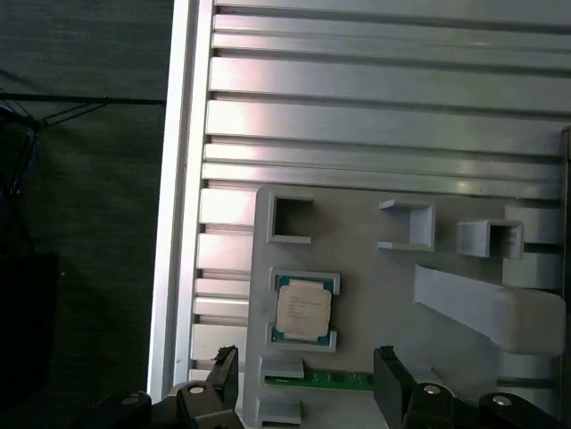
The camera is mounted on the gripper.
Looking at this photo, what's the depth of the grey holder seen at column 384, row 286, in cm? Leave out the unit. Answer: 30.4
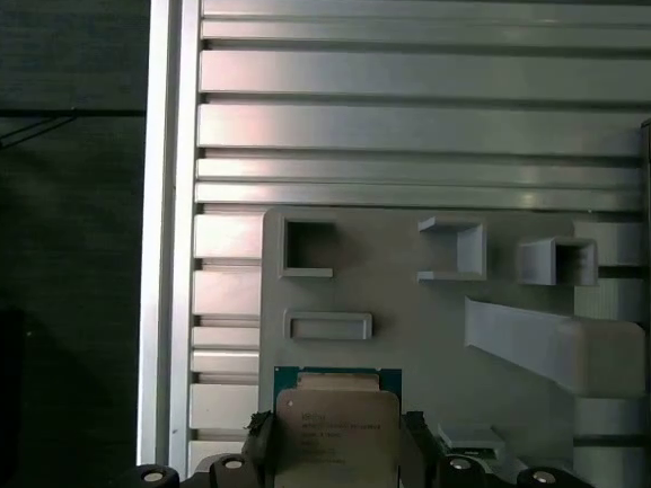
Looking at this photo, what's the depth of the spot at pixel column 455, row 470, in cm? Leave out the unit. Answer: 10.8
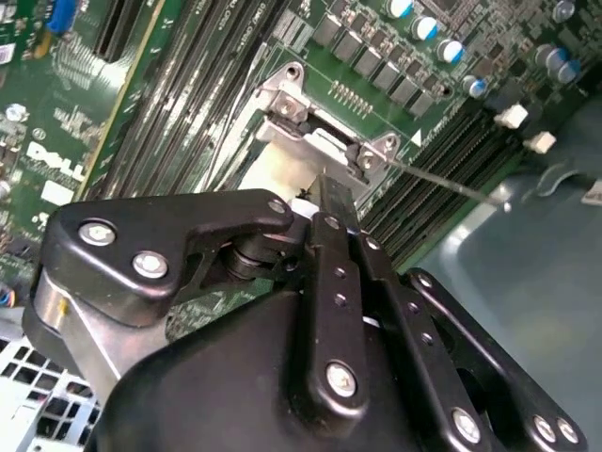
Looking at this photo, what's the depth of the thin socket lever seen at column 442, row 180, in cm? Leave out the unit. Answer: 18.6
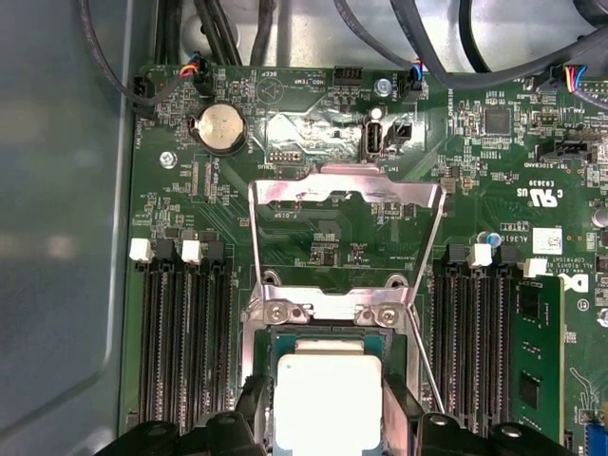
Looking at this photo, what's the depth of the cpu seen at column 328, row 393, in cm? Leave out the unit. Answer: 14.4
